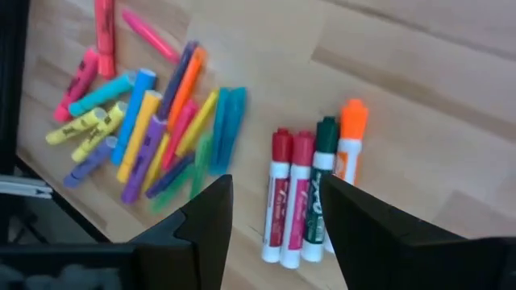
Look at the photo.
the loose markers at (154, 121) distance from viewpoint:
276 millimetres
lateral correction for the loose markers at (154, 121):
left
